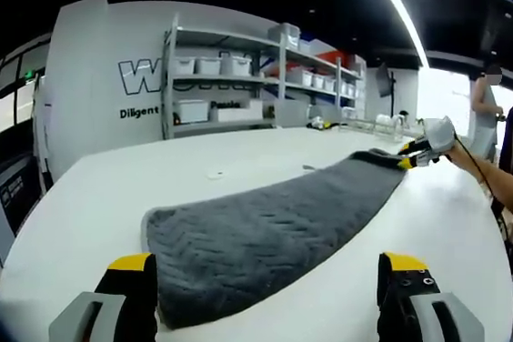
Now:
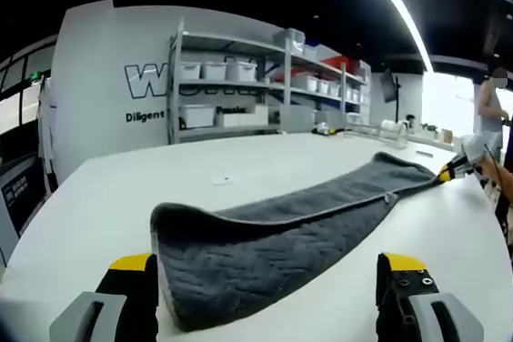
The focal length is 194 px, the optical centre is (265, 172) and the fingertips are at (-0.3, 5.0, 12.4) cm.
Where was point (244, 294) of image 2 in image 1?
[230, 290]
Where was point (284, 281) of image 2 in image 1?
[271, 278]
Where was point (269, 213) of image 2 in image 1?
[261, 207]
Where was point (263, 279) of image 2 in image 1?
[251, 276]
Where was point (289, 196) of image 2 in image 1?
[281, 189]
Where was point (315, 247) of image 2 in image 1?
[304, 243]
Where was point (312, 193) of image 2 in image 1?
[303, 186]
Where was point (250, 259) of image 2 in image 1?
[238, 255]
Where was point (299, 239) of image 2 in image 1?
[289, 235]
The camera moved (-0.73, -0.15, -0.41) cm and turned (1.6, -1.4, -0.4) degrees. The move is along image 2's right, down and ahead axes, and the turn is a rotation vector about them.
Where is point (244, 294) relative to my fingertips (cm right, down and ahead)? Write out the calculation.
Match in image 1: (230, 290)
Lens distortion: too large to triangulate
Estimated depth ≈ 13.1 cm
Right of the camera ≈ -1.7 cm
Down from the camera ≈ 9.7 cm
From the fingertips = (right, down, depth) - fingertips = (-1.7, 9.7, 13.1) - (-0.3, 5.0, 12.4) = (-1.4, 4.7, 0.7) cm
Between the fingers? no
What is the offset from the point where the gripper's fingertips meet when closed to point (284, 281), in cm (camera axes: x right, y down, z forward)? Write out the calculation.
Match in image 1: (271, 278)
Lens distortion: too large to triangulate
Estimated depth ≈ 14.7 cm
Right of the camera ≈ 1.6 cm
Down from the camera ≈ 9.4 cm
From the fingertips = (right, down, depth) - fingertips = (1.6, 9.4, 14.7) - (-0.3, 5.0, 12.4) = (1.9, 4.4, 2.3) cm
Between the fingers? no
